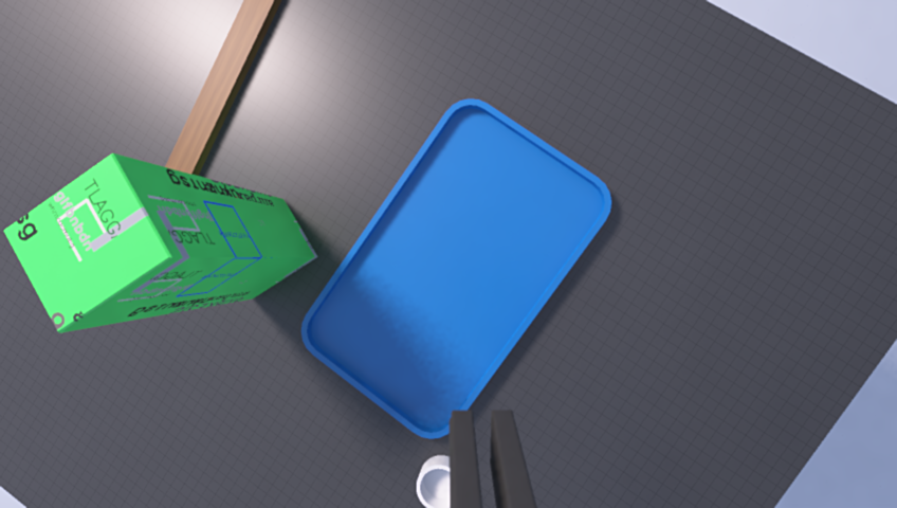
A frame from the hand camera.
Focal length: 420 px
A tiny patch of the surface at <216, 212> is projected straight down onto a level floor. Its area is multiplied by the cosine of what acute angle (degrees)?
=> approximately 90 degrees
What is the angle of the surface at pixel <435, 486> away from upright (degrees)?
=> approximately 90 degrees
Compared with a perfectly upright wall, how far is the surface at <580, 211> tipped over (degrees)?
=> approximately 90 degrees
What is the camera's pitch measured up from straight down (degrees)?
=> approximately 6 degrees
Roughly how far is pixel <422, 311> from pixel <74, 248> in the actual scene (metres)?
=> approximately 0.209 m
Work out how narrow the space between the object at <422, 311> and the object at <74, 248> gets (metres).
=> approximately 0.022 m
